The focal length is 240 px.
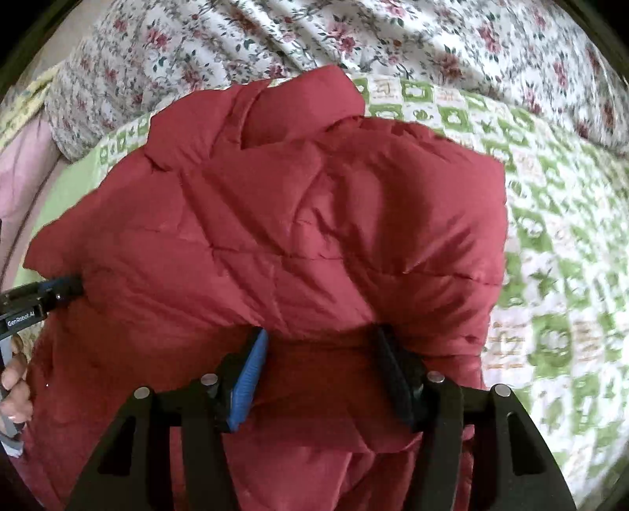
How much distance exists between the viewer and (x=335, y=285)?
0.104m

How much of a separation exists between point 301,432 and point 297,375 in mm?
25

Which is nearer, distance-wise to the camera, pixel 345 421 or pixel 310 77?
pixel 345 421

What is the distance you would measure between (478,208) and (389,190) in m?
0.044

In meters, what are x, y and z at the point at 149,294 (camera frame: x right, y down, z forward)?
(-0.093, 0.014, 0.109)

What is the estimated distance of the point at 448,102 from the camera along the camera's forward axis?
205 mm

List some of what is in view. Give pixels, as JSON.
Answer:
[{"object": "green-and-white checked sheet", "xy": [550, 235]}]

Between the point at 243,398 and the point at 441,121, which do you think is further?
the point at 441,121

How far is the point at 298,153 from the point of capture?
11.6cm

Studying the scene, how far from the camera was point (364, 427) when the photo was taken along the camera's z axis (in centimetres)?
7.9

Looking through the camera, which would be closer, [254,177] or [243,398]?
[243,398]

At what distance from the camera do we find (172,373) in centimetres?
9.6

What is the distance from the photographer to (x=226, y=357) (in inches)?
3.37

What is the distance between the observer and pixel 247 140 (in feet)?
0.623

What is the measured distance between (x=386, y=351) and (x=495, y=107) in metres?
0.331

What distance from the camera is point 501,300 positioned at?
0.398 feet

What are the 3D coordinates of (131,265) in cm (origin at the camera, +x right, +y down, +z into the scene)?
(-10.8, -0.2, 10.8)

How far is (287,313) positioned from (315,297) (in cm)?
1.5
